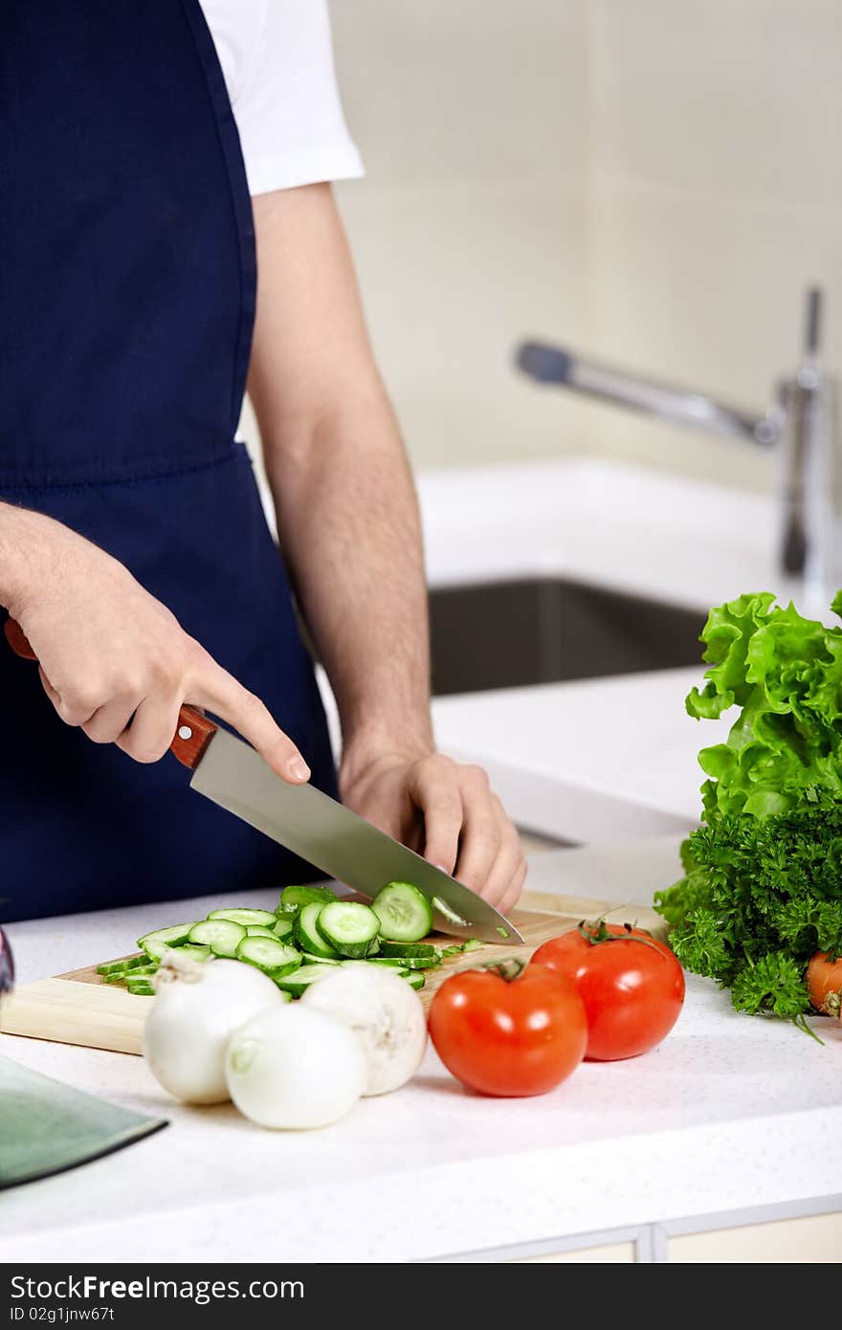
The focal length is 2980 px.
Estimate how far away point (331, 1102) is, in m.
1.29
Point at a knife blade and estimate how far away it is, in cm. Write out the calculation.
Location: (337, 838)
Opposite edges: (180, 726), (518, 942)
Span in pixels = sqrt((518 - 180)^2 + (942 - 726)^2) = 401 px
True span ≈ 20.9 cm
Distance = focal length * true span / span in pixels = 2980 * 20.9 / 401 = 155.3 cm
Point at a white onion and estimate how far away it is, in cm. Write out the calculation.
Location: (200, 1022)
Opposite edges: (170, 1094), (228, 961)
Span in pixels = sqrt((228 - 170)^2 + (1094 - 961)^2) = 145 px
True span ≈ 6.4 cm
Distance = focal length * true span / span in pixels = 2980 * 6.4 / 145 = 131.5 cm
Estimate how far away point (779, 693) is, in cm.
147.4
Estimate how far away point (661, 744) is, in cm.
200.1
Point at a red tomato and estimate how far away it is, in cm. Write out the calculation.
Location: (508, 1029)
Opposite edges: (430, 1018), (587, 1040)
Span in pixels = sqrt((587 - 430)^2 + (1040 - 1018)^2) = 159 px
True span ≈ 7.1 cm
Distance = focal length * true span / span in pixels = 2980 * 7.1 / 159 = 133.1 cm
